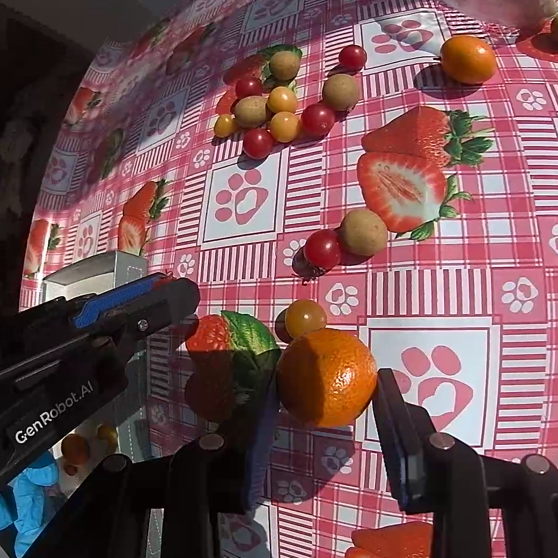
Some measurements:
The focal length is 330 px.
> To stack the red tomato at (319,117) on top of the yellow fruit at (226,124), which way across the picture must the red tomato at (319,117) be moved, right or left?
left
> In a left-right mirrored copy of the photo, which side of the mandarin at (325,371) is the yellow fruit at (226,124) on, left or right?
right
